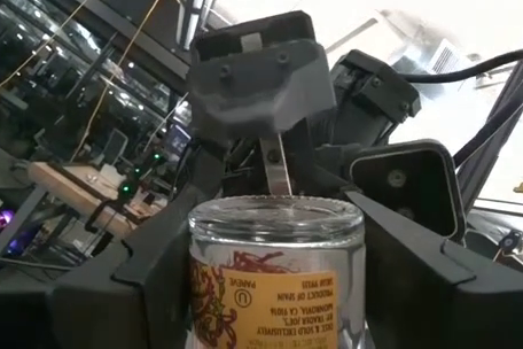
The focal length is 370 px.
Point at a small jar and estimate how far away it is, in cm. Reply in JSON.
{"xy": [276, 249], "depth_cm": 7.4}
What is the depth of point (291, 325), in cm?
7.3
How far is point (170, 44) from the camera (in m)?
4.503
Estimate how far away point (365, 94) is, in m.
0.231
